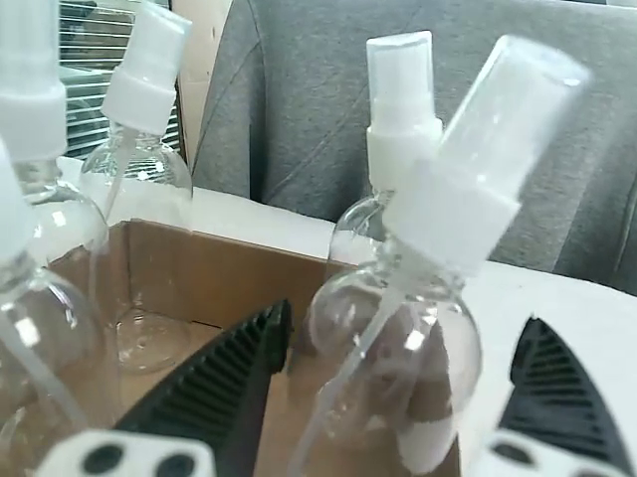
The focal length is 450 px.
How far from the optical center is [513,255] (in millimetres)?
363

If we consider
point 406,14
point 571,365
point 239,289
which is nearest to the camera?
point 571,365

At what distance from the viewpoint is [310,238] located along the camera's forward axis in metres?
0.346

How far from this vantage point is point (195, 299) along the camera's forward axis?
0.729ft

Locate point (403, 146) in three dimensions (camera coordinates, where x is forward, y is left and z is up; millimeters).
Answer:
(129, -22, 27)

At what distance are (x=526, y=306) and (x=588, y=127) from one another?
0.139m

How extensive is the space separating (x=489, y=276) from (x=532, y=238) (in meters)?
0.061

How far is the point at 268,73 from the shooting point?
16.01 inches

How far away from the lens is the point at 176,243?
195 millimetres

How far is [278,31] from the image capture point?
15.16 inches

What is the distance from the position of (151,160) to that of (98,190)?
0.072 ft

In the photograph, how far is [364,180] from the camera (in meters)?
0.400

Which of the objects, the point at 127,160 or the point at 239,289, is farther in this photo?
the point at 239,289

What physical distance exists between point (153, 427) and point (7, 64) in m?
0.083

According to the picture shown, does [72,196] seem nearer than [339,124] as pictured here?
Yes

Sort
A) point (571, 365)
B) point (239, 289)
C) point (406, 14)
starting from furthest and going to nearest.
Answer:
point (406, 14)
point (239, 289)
point (571, 365)

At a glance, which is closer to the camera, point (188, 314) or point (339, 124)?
point (188, 314)

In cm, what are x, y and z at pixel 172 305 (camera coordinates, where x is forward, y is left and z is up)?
(21.2, 7.3, -3.2)

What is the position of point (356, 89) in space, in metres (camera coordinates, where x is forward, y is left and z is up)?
(0.369, -0.024, 0.123)

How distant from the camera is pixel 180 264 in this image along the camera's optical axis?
0.668ft

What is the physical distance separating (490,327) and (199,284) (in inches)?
6.75

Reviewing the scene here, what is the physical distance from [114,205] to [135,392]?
81 mm

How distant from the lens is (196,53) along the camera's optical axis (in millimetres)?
1144
